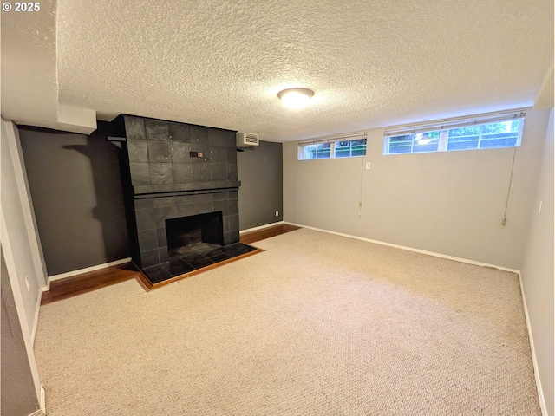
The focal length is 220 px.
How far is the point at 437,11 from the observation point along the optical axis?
1.02 meters

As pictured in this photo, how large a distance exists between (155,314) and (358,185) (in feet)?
12.0

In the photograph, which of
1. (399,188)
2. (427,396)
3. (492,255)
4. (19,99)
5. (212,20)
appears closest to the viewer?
(212,20)

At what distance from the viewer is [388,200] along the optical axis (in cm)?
374

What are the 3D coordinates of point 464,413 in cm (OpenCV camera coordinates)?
(102, 112, 118)

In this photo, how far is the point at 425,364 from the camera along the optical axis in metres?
1.49

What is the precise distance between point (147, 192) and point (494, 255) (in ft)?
15.2

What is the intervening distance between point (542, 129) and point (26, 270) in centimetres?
557

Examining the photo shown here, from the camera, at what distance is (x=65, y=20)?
102 centimetres

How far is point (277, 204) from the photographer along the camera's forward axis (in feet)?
17.8

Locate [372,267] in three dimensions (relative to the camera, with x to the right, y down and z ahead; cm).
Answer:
(131, 82, 299)

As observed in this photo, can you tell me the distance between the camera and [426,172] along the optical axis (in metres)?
3.30

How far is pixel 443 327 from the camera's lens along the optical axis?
6.03 ft

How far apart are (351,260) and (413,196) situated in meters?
1.45

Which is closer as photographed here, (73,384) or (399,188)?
(73,384)

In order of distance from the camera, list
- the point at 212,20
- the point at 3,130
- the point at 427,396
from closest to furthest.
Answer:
the point at 212,20
the point at 427,396
the point at 3,130

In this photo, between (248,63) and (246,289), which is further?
(246,289)

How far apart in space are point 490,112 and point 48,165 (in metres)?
5.46

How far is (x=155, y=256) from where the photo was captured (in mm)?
3047

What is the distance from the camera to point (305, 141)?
4.87 metres

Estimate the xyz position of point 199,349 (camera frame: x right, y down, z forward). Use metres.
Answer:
(-0.59, 1.07, 1.63)

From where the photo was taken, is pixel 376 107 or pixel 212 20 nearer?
pixel 212 20

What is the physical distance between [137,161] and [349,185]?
3.51 m
